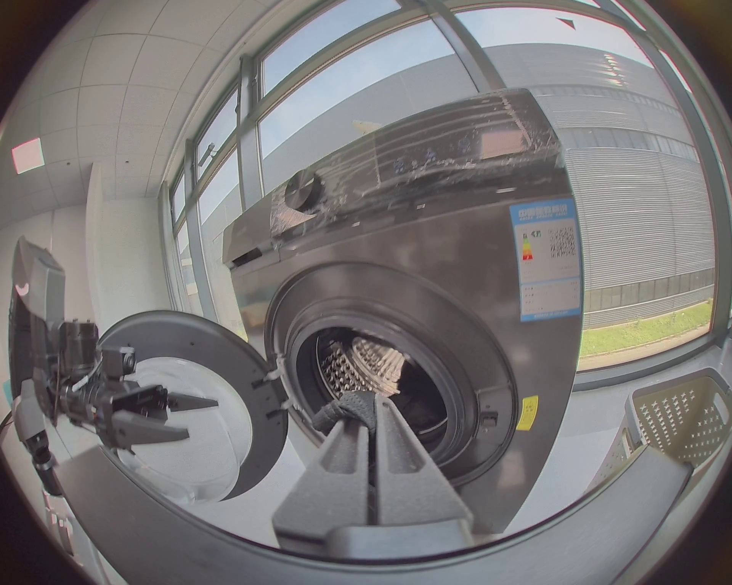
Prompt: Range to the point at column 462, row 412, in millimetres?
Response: Around 218 millimetres.

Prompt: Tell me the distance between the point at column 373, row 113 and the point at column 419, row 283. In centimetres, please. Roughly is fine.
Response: Around 110 centimetres.

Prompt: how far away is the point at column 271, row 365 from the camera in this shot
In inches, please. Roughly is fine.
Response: Around 15 inches.

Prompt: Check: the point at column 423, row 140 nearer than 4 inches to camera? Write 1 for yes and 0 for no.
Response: 0

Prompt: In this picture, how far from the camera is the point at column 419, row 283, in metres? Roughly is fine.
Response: Around 0.21 metres.

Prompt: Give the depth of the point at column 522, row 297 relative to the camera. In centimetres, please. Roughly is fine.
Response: Around 16 centimetres.

